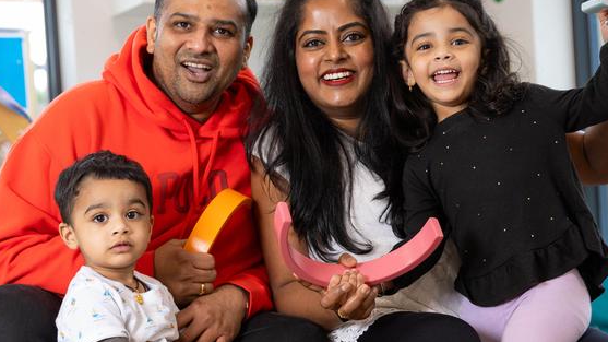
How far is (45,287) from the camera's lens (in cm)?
179

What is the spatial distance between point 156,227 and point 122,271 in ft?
1.01

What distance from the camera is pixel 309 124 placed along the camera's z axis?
208 cm

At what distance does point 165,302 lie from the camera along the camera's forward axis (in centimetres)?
169

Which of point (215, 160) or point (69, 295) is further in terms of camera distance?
point (215, 160)

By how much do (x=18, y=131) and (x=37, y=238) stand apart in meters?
1.47

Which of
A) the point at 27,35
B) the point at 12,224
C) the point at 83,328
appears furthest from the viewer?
the point at 27,35

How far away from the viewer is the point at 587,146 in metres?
2.00

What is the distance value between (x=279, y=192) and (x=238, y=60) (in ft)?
1.04

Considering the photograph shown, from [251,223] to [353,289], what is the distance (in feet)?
1.52

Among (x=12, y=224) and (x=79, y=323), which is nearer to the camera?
(x=79, y=323)

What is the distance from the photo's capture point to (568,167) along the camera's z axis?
1787 mm

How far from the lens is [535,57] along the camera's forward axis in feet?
11.4

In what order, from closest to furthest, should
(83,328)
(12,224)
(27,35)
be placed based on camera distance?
(83,328), (12,224), (27,35)

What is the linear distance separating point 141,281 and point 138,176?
199mm

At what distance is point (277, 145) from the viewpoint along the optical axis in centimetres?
206

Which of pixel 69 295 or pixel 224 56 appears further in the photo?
pixel 224 56

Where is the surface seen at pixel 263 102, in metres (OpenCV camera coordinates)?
(-0.10, -0.16, 2.13)

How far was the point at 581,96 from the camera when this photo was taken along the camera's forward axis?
5.65ft

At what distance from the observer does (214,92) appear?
201cm

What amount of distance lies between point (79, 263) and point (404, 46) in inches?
32.8

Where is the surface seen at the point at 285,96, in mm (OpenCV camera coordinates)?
(-44, -174, 2096)

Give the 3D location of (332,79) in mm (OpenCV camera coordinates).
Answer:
(64, -208, 2023)
